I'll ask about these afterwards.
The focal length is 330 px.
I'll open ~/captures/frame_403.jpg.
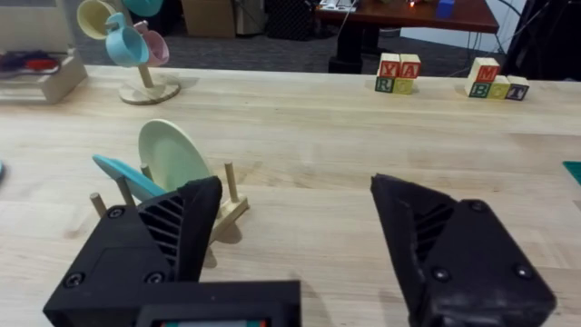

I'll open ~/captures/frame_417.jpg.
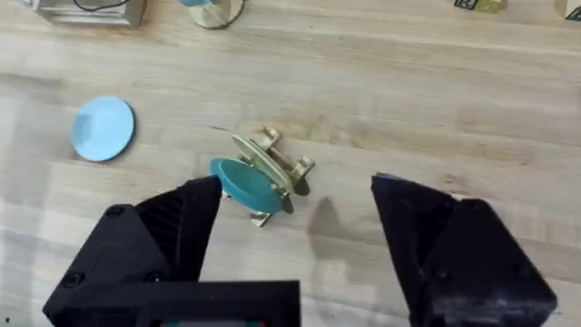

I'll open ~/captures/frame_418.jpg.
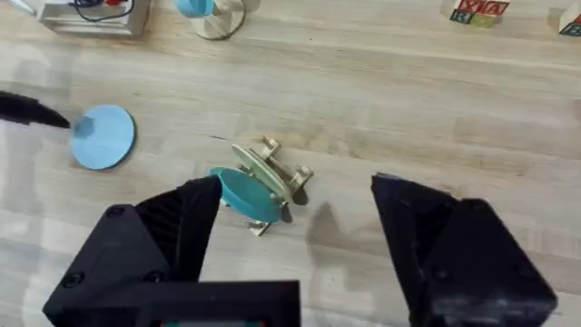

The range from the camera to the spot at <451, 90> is 51.1 centimeters.
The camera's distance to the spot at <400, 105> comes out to 51.7 centimeters.
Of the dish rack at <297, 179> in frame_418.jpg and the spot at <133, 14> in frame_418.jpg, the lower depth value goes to the dish rack at <297, 179> in frame_418.jpg.
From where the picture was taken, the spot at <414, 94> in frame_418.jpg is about 51.8 centimeters away.
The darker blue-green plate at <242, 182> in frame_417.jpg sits 42.6 centimeters from the camera.
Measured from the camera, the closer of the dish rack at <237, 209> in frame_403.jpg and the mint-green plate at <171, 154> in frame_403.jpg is the mint-green plate.
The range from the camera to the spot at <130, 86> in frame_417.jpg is 58.2 centimeters.
